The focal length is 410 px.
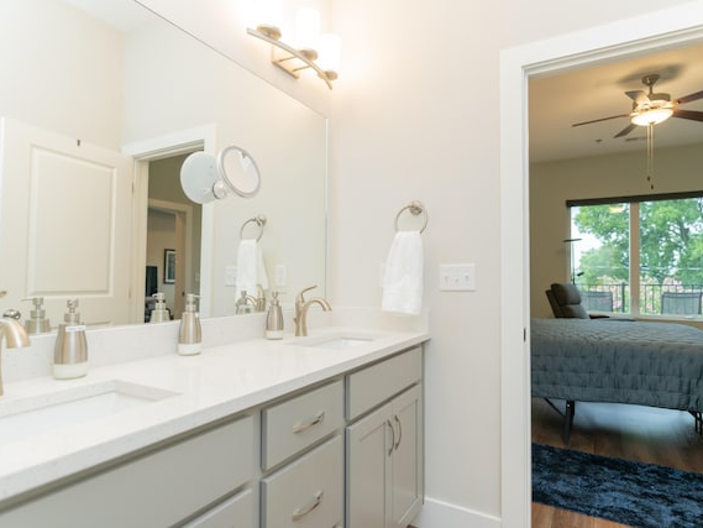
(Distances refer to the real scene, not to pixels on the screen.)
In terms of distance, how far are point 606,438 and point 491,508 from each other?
1596 mm

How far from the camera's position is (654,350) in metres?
2.53

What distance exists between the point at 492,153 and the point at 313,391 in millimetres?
1243

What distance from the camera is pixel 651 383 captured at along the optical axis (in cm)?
251

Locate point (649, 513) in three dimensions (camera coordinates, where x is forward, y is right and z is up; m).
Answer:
(1.90, 1.40, -1.17)

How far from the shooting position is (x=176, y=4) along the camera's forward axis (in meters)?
1.44

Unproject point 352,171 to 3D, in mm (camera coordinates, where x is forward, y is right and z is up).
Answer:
(2137, 8, 481)

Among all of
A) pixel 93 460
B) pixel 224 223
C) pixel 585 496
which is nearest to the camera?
pixel 93 460

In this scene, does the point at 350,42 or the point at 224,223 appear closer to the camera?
the point at 224,223

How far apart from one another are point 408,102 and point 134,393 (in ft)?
5.46

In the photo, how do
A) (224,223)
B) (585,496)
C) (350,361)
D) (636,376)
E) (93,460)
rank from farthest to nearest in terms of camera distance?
(636,376)
(585,496)
(224,223)
(350,361)
(93,460)

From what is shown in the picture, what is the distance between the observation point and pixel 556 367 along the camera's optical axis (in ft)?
8.94

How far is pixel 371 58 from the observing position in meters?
2.09

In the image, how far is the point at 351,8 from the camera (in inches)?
85.0

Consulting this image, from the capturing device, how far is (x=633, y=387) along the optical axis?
254cm

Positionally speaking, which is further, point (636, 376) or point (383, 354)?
point (636, 376)

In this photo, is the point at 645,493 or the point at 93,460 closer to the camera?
the point at 93,460

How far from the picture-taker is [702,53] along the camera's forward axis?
109 inches

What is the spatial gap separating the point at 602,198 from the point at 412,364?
4.91 meters

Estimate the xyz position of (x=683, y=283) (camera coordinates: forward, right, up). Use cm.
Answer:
(497, 410, -24)

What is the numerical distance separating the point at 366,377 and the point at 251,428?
1.72ft

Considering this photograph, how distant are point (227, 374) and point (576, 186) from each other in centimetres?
576

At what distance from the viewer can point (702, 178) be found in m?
4.82
